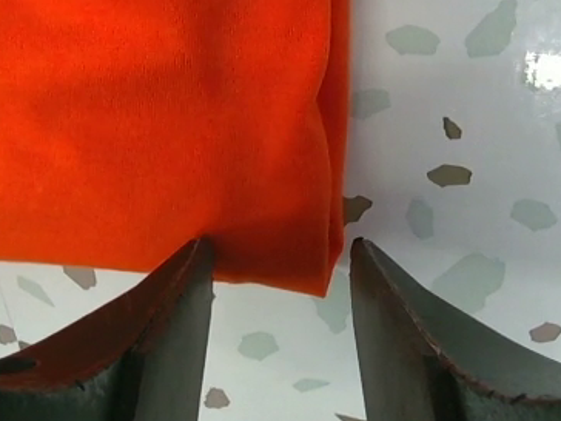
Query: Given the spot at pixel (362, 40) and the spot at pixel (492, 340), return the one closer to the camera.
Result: Going with the spot at pixel (492, 340).
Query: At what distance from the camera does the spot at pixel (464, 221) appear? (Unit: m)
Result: 0.155 metres, roughly.
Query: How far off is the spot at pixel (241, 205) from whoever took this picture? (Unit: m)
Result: I'd estimate 0.149 metres.
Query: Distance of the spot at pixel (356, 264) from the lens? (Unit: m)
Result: The depth is 0.146 metres.
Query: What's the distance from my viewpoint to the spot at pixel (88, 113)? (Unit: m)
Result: The spot at pixel (88, 113) sits about 0.142 metres away.
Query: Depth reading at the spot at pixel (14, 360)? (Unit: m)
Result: I'd say 0.077 metres.
